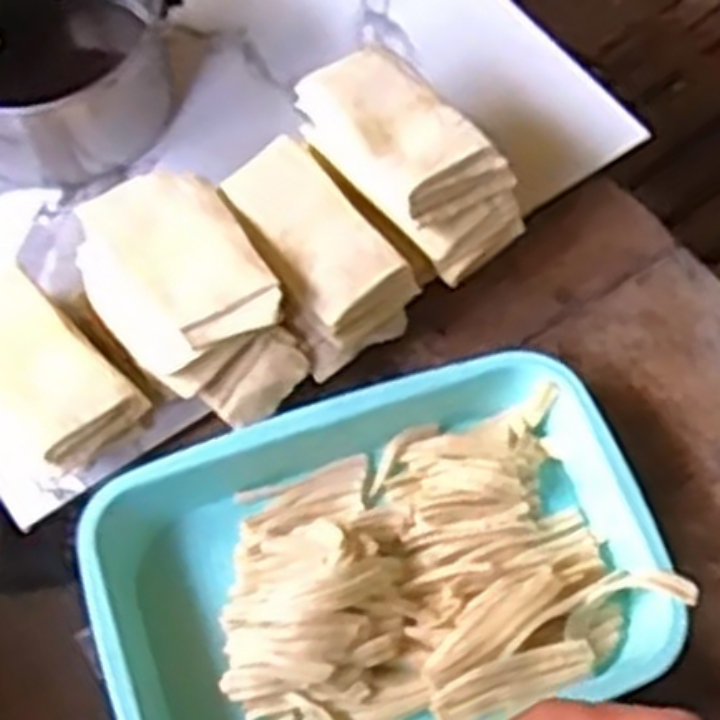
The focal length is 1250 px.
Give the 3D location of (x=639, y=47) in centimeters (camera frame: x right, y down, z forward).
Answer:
(31.6, -35.1, 143.7)

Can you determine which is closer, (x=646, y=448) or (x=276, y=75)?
(x=646, y=448)

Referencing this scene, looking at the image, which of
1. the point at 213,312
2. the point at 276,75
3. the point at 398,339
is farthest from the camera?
the point at 276,75

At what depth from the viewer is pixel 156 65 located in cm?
86.0

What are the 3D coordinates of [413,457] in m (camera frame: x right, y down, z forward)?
(0.033, 0.059, 0.763)

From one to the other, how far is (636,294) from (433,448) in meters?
0.182

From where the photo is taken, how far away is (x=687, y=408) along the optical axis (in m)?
0.787

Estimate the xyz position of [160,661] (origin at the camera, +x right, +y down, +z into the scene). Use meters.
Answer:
(-0.113, 0.170, 0.703)

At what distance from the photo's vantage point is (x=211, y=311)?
72.1 centimetres

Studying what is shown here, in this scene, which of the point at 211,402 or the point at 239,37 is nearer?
the point at 211,402

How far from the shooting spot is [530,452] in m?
0.761

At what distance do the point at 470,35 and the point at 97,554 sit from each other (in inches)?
18.29

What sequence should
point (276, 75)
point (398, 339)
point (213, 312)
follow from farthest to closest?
point (276, 75)
point (398, 339)
point (213, 312)

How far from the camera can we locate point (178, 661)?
70.2cm

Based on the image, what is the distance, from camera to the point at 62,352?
29.67 inches

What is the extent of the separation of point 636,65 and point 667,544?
834 millimetres

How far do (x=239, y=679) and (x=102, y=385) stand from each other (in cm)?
18.9

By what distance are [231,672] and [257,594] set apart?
4.9cm

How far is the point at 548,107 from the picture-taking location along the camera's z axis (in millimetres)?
894

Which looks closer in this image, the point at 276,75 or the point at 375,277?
the point at 375,277

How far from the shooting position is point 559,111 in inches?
35.04

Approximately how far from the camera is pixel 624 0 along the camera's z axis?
144.2cm

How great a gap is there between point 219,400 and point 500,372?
0.561 ft
